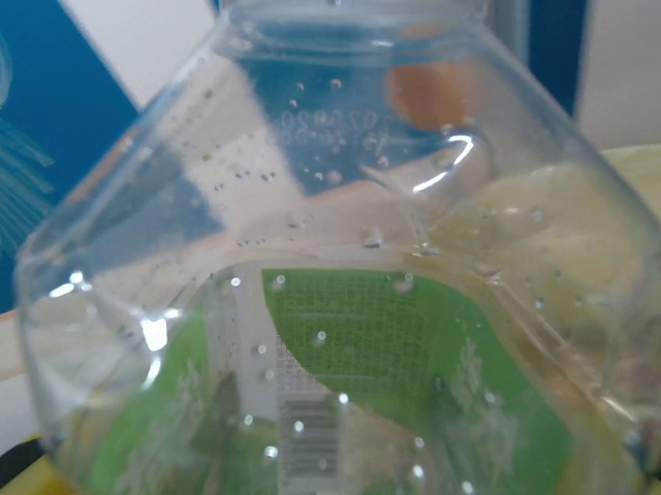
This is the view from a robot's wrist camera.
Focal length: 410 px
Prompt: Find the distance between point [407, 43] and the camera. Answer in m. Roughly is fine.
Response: 0.39 metres

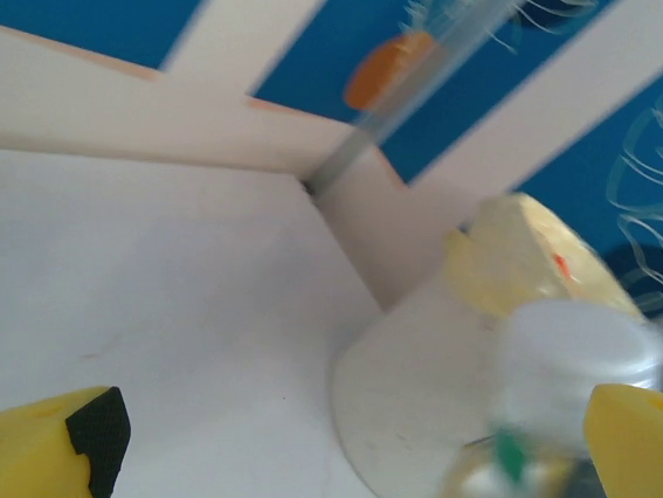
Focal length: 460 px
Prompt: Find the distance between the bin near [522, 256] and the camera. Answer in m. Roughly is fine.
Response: 0.38 metres

